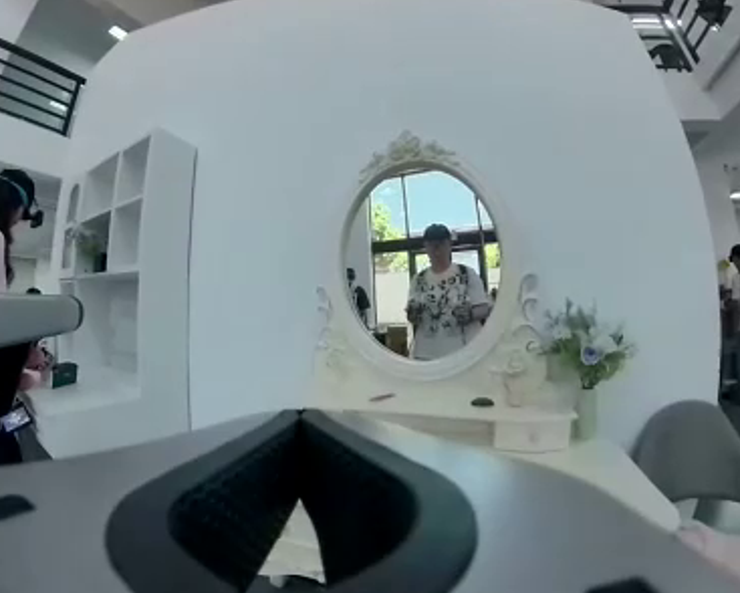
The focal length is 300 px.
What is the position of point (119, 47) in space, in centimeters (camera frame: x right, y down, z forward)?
(-192.9, -201.6, 142.6)

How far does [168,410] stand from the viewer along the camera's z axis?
104.2 centimetres

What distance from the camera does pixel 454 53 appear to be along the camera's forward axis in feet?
2.657

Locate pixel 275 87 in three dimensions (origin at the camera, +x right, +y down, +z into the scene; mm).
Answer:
(-346, -832, 1000)

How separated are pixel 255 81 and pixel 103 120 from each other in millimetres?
1434

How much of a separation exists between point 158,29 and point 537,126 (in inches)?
93.67

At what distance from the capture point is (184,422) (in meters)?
1.115

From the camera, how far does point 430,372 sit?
0.832m

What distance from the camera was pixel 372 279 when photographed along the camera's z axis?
90.8 cm

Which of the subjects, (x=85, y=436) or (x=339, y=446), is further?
(x=85, y=436)

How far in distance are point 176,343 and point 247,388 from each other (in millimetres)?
384

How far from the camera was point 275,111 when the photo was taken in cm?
99.5

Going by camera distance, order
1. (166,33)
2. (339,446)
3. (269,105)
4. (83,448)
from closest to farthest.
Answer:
(339,446), (83,448), (269,105), (166,33)

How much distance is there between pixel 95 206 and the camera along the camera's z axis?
1156 millimetres

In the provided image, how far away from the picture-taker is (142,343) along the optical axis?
94.0 cm

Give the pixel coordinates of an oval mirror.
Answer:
(420, 267)

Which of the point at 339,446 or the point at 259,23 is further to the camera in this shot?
the point at 259,23

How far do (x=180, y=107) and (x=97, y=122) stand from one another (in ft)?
3.466
